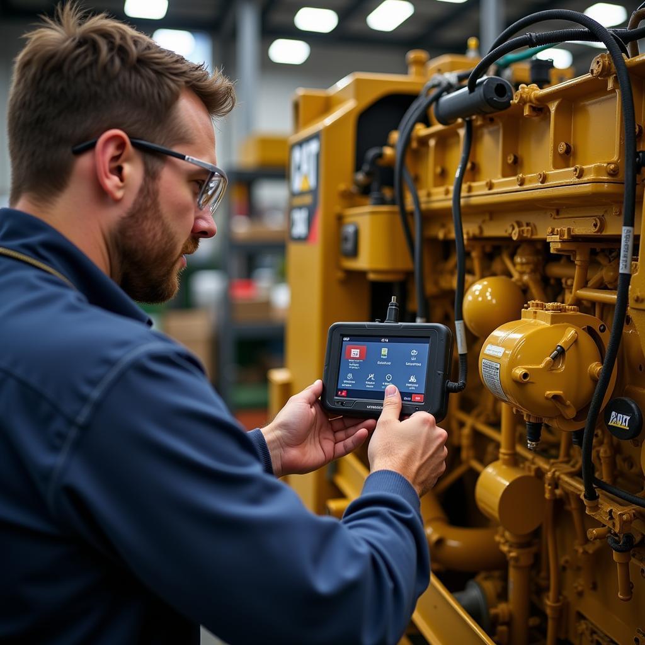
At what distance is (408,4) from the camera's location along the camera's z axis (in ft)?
23.6

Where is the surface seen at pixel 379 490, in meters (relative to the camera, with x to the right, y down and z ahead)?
(0.08, 0.24, 0.95)

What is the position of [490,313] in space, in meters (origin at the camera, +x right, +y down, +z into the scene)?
(0.39, -0.02, 1.55)

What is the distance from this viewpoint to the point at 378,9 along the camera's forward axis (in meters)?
7.46

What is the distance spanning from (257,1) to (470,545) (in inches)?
250

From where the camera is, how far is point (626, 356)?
1.30m

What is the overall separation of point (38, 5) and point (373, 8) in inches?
148

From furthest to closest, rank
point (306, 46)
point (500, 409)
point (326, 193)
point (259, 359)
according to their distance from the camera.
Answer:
point (306, 46) > point (259, 359) > point (326, 193) > point (500, 409)

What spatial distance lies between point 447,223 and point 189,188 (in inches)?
38.8

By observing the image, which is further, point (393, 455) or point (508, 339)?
point (508, 339)

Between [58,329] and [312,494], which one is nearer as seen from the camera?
[58,329]

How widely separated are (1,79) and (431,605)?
8.58m

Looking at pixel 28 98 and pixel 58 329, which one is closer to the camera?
pixel 58 329

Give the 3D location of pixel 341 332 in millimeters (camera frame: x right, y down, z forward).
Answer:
(42, 21, 1441)

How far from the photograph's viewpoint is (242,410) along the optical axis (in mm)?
5199

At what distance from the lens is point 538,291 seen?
5.14ft

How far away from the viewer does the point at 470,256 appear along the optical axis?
1908 millimetres

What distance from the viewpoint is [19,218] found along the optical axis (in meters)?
0.89

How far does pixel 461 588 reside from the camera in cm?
213

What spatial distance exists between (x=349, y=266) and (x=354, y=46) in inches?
297

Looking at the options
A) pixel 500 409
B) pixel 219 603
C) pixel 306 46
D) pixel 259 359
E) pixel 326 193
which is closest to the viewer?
pixel 219 603

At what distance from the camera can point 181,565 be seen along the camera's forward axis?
28.8 inches

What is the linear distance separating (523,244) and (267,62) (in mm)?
8228
